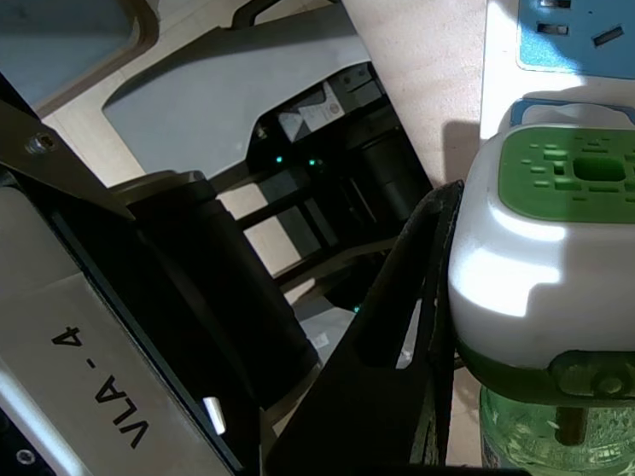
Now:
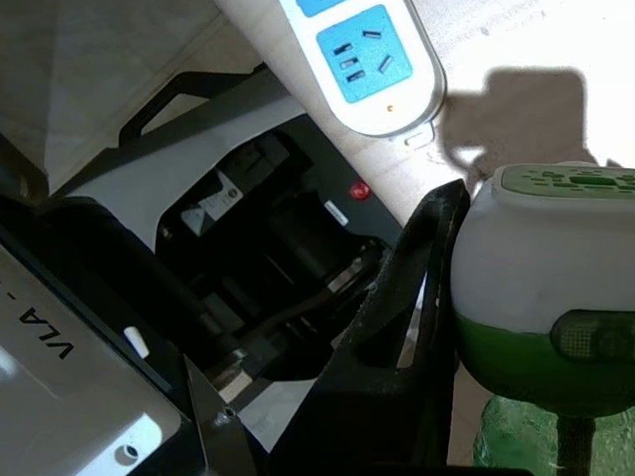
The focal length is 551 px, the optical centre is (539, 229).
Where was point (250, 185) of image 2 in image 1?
[353, 105]
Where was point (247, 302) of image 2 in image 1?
[328, 223]
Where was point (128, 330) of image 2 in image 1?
[207, 400]
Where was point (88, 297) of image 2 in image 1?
[171, 341]
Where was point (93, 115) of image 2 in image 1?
out of view
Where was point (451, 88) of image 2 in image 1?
out of view
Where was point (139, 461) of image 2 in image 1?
out of view
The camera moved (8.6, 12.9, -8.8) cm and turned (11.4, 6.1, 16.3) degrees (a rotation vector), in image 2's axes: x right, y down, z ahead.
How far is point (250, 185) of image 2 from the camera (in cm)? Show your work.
In image 1: (353, 105)
Lens distortion: small
Without the rotation = (353, 105) rotated by (-11.4, -6.1, -16.3) degrees = (276, 279)
Shift in y = 279 - 185 = 94 px
Pixels from centre = 279 - 229 = 50 px
Depth = (focal length * move down - pixels from centre * move ahead) / shift = (551 * 12.9 - 50 * (-8.8)) / 94 = (7107.9 - (-440)) / 94 = 7547.9 / 94 = 80.3 cm
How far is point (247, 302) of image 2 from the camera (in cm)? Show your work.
In image 1: (328, 223)
Lens distortion: small
Without the rotation = (328, 223) rotated by (-11.4, -6.1, -16.3) degrees = (274, 409)
Shift in y = 409 - 302 = 107 px
Pixels from centre = 409 - 229 = 180 px
Depth = (focal length * move down - pixels from centre * move ahead) / shift = (551 * 12.9 - 180 * (-8.8)) / 107 = (7107.9 - (-1584)) / 107 = 8691.9 / 107 = 81.2 cm
